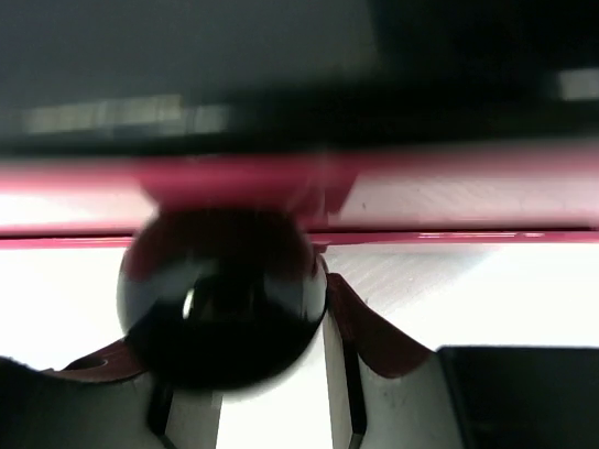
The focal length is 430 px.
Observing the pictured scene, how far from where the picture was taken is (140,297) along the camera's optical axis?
0.08 m

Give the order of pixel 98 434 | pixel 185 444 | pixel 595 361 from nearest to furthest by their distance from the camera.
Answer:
pixel 595 361 < pixel 98 434 < pixel 185 444

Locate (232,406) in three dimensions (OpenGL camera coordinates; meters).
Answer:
(-0.033, -0.090, -0.208)

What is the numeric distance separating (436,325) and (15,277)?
0.22 metres

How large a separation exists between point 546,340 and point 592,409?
0.649 feet

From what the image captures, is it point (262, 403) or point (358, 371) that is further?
point (262, 403)

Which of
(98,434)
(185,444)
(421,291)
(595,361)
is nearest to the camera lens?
(595,361)

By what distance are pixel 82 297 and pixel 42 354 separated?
3.6 cm

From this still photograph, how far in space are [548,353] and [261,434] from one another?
198 millimetres

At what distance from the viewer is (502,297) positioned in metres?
0.20

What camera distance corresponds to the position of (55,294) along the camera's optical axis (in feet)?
0.72

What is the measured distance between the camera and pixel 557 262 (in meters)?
0.20

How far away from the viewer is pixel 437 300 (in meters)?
0.21

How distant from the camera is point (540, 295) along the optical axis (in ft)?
0.66

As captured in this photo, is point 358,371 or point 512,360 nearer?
point 512,360

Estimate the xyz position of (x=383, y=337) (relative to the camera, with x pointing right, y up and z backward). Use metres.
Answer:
(0.017, -0.023, -0.087)

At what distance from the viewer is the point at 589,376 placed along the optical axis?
0.107 feet

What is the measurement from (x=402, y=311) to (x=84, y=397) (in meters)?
0.18

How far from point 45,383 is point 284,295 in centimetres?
4.6

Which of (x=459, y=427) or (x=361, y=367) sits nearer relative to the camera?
(x=459, y=427)

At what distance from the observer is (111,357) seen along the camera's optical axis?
0.246 ft

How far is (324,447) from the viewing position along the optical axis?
0.20 meters

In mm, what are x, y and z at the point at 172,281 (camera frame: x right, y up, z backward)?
(-23, -10, -77)
